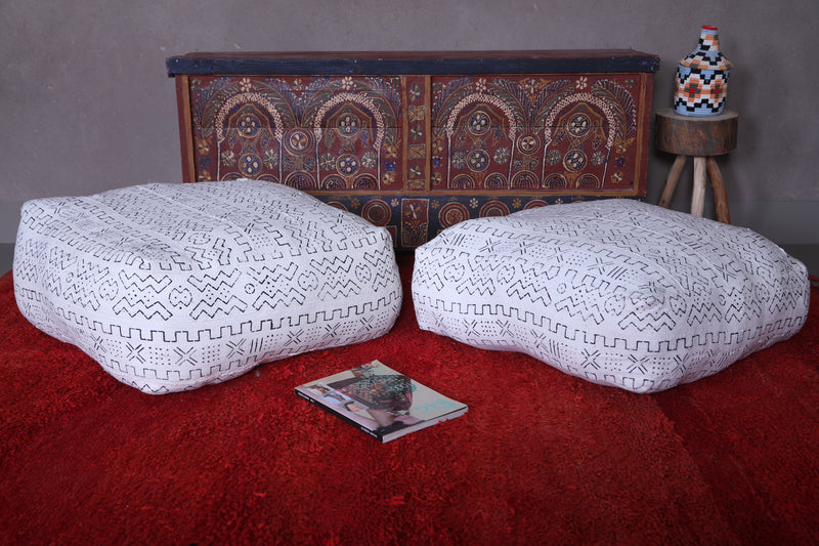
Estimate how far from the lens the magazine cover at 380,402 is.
Roughly 2.09 meters
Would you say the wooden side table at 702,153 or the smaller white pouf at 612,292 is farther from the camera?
The wooden side table
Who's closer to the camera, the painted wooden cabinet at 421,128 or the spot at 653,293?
The spot at 653,293
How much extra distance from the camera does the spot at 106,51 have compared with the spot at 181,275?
Roughly 0.91 meters
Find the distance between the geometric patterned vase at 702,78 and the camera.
Roughly 2.78 meters
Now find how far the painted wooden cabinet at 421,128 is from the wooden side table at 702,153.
Roughly 0.65 meters
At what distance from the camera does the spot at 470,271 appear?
Roughly 2.23 meters
